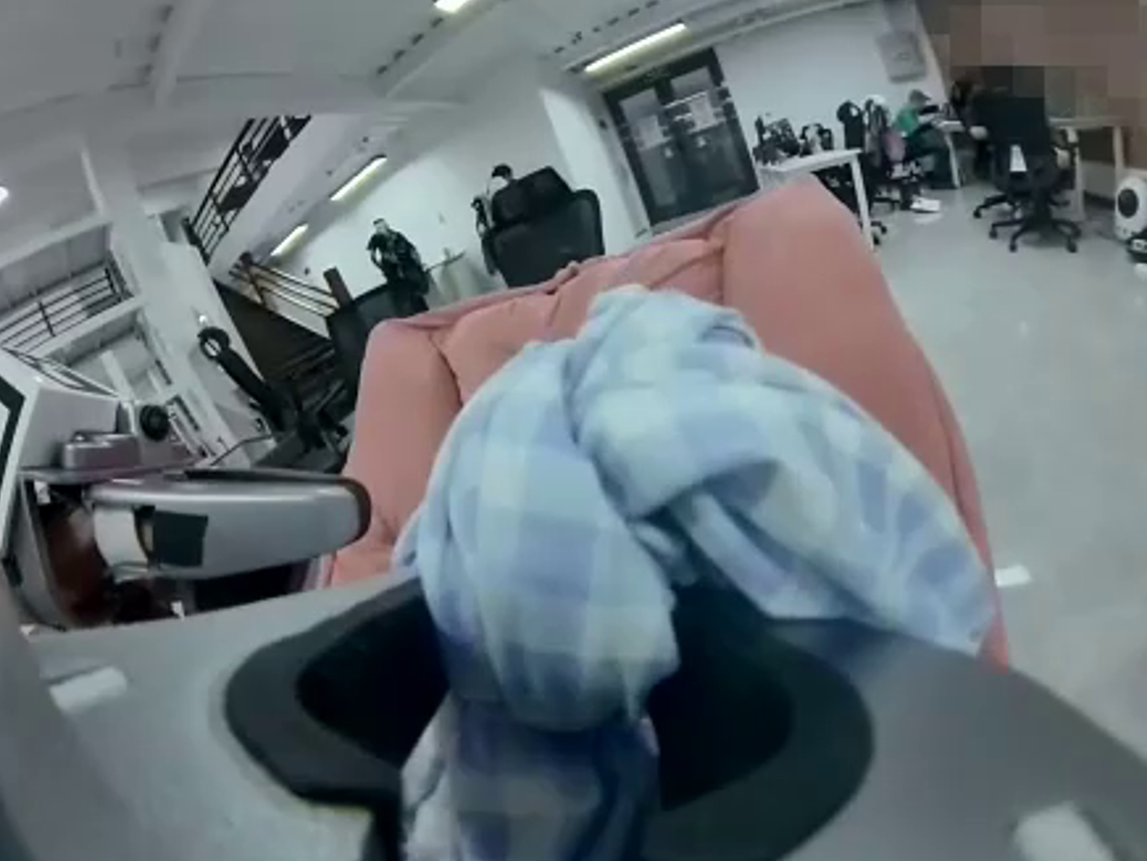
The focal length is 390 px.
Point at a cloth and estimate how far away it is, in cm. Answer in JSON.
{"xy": [640, 456], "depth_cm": 7.3}
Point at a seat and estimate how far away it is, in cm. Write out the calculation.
Pixel: (548, 227)
Edges: (487, 249), (597, 200)
Apparent size = √((597 − 487)² + (249 − 200)²) = 120 px
True size ≈ 54.3 cm
Depth = focal length × true size / apparent size = 390 × 54.3 / 120 = 176.5 cm
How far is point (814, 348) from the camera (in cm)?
29.9
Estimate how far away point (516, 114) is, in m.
4.130
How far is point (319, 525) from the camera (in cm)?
13.4
